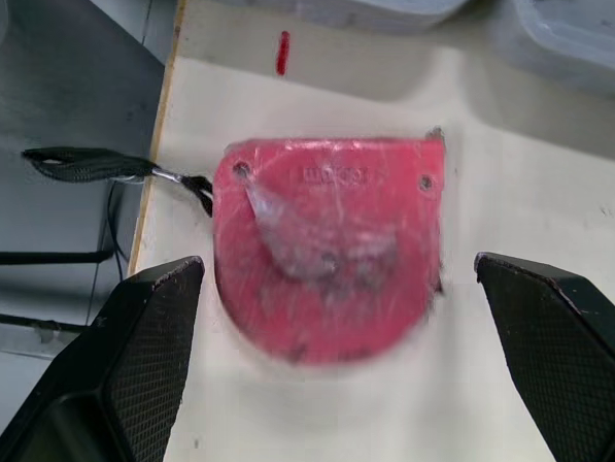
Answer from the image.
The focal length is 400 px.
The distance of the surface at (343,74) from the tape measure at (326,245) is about 5.0 cm.
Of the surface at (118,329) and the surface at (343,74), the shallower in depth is the surface at (118,329).
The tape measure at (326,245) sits 9.7 cm from the camera.
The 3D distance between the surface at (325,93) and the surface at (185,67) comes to 3.9 cm.
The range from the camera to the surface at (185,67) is 11.0 cm.
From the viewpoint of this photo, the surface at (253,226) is 9.6 cm away.
